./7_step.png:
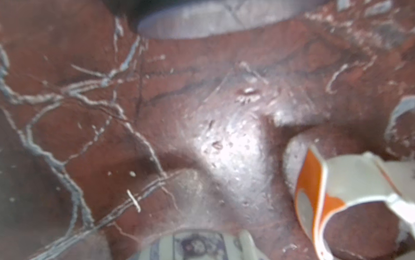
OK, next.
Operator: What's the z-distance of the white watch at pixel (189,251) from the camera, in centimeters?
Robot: Depth: 8.9 centimeters.
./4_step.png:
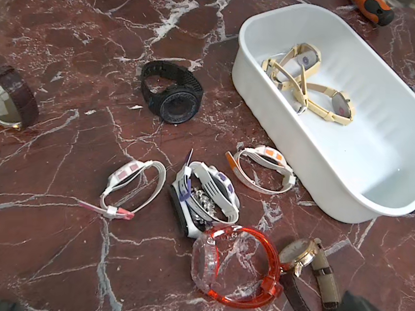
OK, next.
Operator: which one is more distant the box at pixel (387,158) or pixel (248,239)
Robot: That would be the box at pixel (387,158).
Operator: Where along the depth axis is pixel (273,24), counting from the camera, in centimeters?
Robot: The camera is 40.4 centimeters from pixel (273,24).
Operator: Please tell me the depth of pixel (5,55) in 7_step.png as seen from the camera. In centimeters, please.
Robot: I'd estimate 8.0 centimeters.
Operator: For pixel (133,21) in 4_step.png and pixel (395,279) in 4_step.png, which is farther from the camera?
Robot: It's pixel (133,21) in 4_step.png.
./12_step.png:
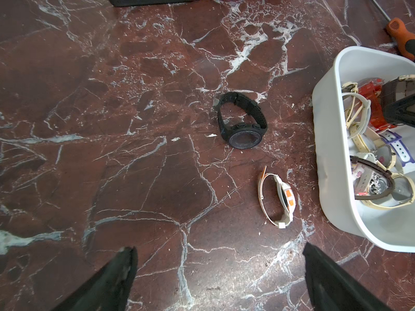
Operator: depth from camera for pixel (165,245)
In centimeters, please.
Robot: Somewhere near 20.7 centimeters.
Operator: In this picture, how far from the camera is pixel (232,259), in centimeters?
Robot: Estimated at 21.0 centimeters.
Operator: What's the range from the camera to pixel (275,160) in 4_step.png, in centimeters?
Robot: Depth: 34.3 centimeters.
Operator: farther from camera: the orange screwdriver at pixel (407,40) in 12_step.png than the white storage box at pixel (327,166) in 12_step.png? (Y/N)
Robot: Y
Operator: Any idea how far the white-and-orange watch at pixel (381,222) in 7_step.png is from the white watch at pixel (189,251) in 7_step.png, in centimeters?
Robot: Approximately 8.4 centimeters.
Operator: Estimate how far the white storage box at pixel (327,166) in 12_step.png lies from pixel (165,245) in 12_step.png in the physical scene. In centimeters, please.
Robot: It's about 22.4 centimeters.
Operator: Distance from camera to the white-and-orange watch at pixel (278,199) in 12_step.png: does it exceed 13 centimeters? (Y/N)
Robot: Y
